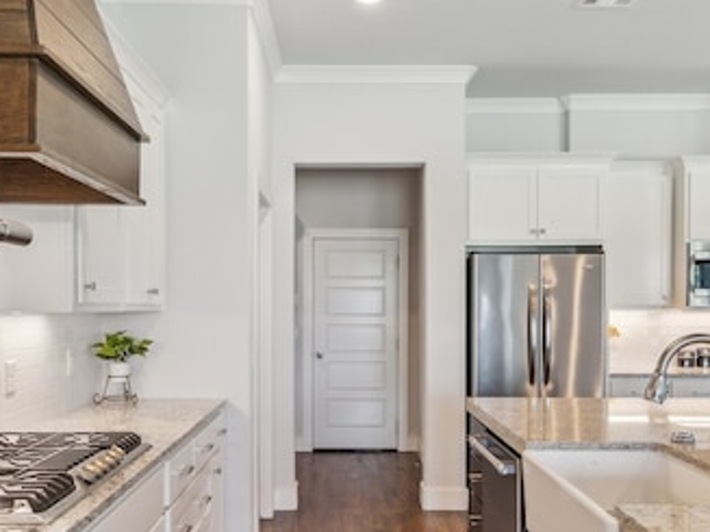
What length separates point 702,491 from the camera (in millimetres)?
1832

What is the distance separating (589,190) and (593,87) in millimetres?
798

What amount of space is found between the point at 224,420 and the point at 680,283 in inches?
140

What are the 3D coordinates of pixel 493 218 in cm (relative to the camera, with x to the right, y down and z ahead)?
(97, -32, 493)

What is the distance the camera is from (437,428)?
459 cm

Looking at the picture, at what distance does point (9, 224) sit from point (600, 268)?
424 cm

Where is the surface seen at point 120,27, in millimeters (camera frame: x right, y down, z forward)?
(-1169, -1178, 3562)

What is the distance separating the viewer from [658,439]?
6.95ft

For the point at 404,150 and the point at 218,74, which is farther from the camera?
the point at 404,150

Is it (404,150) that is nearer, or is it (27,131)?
(27,131)

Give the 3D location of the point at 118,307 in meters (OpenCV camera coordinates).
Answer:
(-0.95, 0.17, 2.78)

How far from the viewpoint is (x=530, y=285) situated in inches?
183

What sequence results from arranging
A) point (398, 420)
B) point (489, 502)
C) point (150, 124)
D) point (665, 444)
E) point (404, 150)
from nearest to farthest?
1. point (665, 444)
2. point (489, 502)
3. point (150, 124)
4. point (404, 150)
5. point (398, 420)

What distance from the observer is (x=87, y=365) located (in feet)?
10.4

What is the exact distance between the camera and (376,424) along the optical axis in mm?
6325

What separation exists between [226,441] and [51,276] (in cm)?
131

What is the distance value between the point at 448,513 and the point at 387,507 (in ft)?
1.34

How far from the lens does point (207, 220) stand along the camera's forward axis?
3475 mm

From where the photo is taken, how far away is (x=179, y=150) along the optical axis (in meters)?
3.51

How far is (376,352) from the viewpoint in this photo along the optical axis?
636 centimetres

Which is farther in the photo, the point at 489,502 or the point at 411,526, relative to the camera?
the point at 411,526

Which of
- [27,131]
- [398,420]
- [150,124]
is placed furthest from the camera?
[398,420]

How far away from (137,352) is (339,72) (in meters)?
2.43
